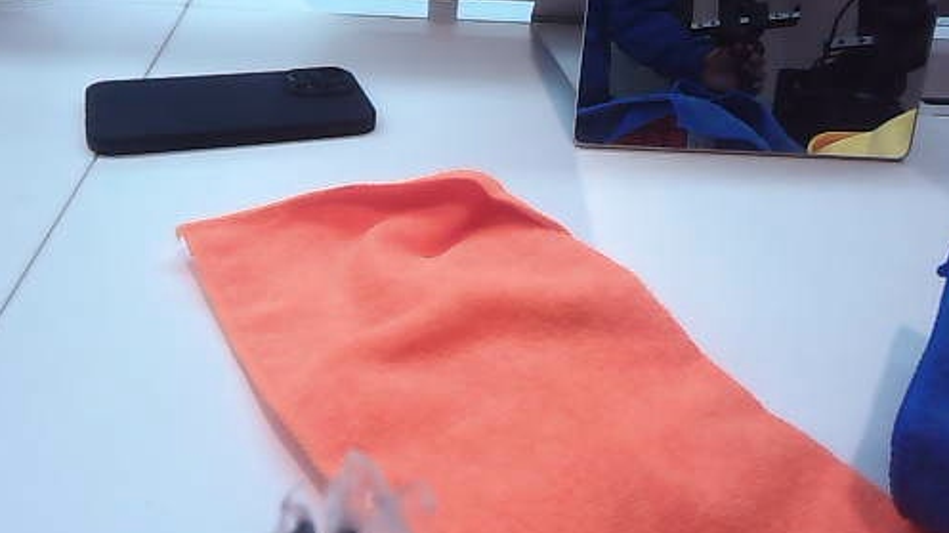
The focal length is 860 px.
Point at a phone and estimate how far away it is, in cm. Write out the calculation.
Position in the image: (306, 104)
Edge pixels: (87, 119), (367, 100)
Apparent size = √((367 - 87)² + (119 - 100)²) = 281 px
Physical size ≈ 15.9 cm
Distance from the camera = focal length × physical size / apparent size = 860 × 15.9 / 281 = 48.7 cm
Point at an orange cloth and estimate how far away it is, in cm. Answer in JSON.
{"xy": [632, 516], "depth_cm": 25.6}
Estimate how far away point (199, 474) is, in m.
0.284
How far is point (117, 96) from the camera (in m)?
0.508
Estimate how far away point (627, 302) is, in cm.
33.8
